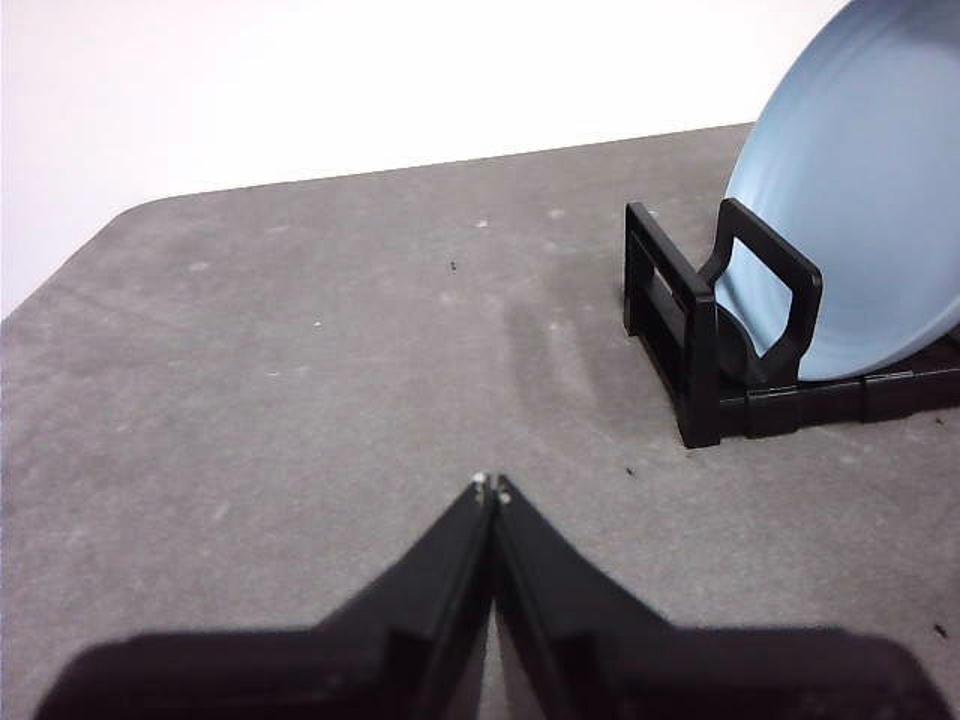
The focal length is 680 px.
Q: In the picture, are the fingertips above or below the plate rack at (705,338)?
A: In the picture, the fingertips are below the plate rack at (705,338).
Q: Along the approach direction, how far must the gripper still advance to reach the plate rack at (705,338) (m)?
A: 0.160 metres from the fingertips.
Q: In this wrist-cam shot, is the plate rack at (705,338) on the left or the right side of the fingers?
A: I'd say right.
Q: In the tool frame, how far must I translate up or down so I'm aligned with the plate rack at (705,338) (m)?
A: The up/down move of the end effector in its own frame that lines it up with the plate rack at (705,338) is 0.021 metres down.
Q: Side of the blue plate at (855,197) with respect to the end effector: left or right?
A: Right!
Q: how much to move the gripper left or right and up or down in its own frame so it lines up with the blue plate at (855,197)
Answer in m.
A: It's 0.185 metres to the right and 0.028 metres up in the gripper's frame.
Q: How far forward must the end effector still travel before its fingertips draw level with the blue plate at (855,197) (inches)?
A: The blue plate at (855,197) is 9.4 inches ahead.
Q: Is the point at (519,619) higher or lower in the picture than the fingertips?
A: The point at (519,619) is lower in the picture.
